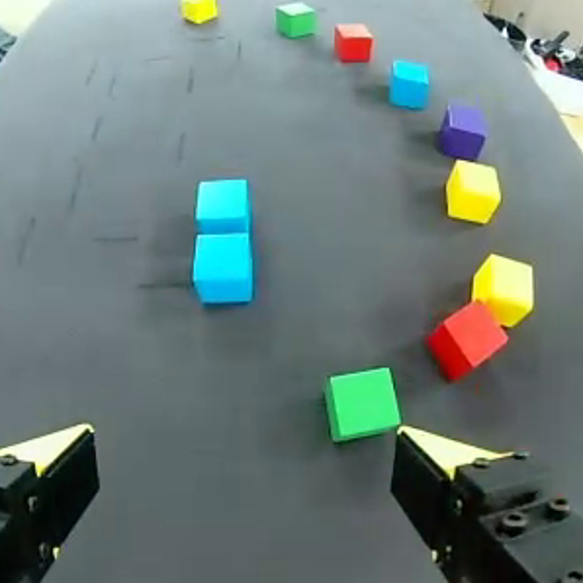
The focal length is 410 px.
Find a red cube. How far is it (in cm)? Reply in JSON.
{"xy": [470, 333], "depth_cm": 19.4}
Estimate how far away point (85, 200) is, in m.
0.299
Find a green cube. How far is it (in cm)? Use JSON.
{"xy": [362, 402], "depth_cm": 18.5}
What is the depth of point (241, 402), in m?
0.219
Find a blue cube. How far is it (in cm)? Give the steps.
Pixel: (222, 255)
Endpoints: (220, 236), (224, 302)
Size in the image = √((224 − 220)² + (302 − 236)²) = 66 px
Physical size ≈ 3.8 cm
Depth = focal length × physical size ÷ size in the image = 410 × 3.8 ÷ 66 = 23.6 cm
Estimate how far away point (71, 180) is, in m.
0.311
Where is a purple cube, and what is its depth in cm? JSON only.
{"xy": [462, 137], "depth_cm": 27.0}
